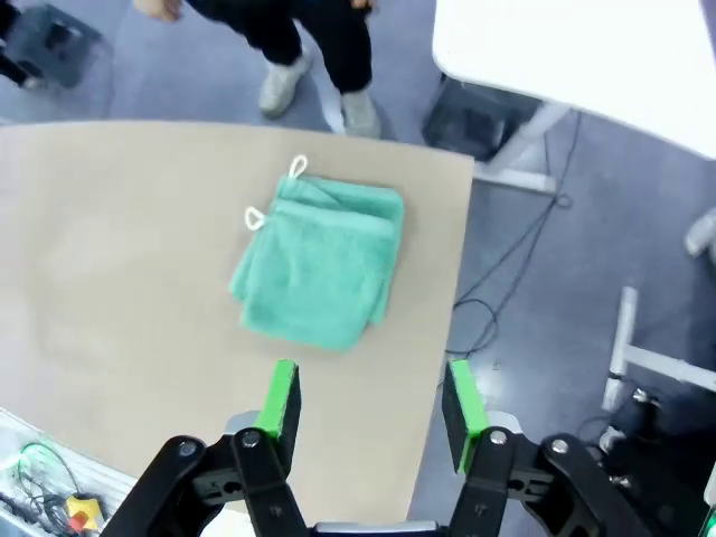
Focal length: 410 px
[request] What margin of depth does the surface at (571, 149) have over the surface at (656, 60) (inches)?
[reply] 34.2
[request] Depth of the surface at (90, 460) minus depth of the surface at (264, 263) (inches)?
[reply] 8.5
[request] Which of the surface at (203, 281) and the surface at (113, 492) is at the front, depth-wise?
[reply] surface at (203, 281)
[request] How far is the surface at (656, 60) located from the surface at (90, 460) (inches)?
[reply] 57.0
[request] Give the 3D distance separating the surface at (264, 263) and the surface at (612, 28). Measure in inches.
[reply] 28.5
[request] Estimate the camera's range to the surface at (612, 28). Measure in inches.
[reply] 20.9
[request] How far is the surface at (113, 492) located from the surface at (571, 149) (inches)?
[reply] 72.9
